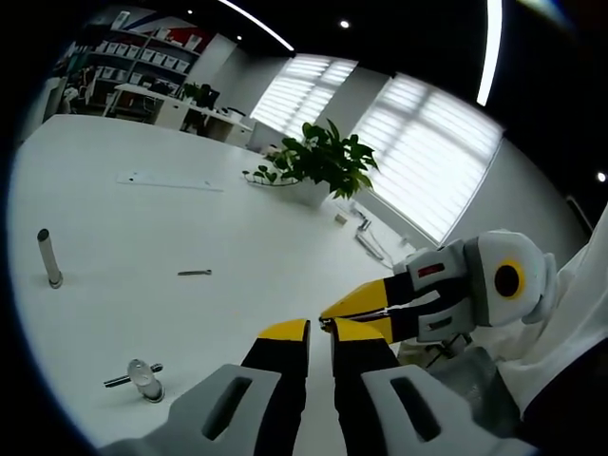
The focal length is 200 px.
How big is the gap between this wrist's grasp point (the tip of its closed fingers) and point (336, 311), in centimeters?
1.5

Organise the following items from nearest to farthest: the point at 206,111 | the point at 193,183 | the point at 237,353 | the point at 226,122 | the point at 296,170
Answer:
the point at 237,353, the point at 193,183, the point at 296,170, the point at 206,111, the point at 226,122

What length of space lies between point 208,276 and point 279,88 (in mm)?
4143

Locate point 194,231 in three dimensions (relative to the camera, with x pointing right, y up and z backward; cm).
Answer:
(-21.4, 0.0, -30.3)

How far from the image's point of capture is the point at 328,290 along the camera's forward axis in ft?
1.30

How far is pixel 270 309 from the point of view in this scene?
0.27 metres

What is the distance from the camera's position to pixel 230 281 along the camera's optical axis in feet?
0.88

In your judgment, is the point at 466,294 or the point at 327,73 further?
the point at 327,73

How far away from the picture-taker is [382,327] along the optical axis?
0.12 m

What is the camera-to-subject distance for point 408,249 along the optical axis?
1.41 metres

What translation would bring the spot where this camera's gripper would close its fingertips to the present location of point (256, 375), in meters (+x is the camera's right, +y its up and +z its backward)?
(-0.025, 0.008, 0.061)

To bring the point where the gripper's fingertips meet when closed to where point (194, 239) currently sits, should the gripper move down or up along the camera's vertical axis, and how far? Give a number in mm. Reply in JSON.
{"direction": "up", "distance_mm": 45}

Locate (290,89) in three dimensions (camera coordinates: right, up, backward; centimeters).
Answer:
(-50.3, 264.6, -304.9)

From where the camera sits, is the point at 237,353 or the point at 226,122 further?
the point at 226,122

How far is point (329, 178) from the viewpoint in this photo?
73.9 cm

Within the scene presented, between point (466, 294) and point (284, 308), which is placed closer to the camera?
point (466, 294)

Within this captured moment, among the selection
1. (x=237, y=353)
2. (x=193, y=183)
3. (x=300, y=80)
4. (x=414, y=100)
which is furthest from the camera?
(x=300, y=80)

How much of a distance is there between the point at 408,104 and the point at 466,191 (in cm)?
133.5

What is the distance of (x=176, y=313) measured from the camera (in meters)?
0.17

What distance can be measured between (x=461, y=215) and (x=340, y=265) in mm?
2068

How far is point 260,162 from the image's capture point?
3.439 feet

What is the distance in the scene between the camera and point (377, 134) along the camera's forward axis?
229.7 centimetres

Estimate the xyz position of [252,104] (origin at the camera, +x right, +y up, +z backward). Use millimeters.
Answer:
(-1387, 2724, -3504)

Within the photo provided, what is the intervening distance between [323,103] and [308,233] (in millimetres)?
2955

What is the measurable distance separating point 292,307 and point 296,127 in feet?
10.61

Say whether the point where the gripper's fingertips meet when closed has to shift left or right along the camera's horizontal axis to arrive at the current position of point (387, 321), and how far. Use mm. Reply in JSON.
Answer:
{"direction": "right", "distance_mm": 44}

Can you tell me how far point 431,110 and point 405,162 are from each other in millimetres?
865
